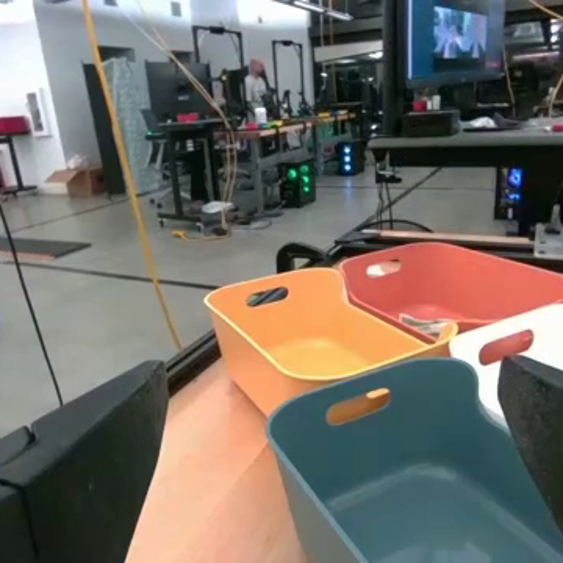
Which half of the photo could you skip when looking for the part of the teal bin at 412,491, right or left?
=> Left
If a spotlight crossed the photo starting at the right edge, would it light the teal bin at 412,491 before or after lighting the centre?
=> Before
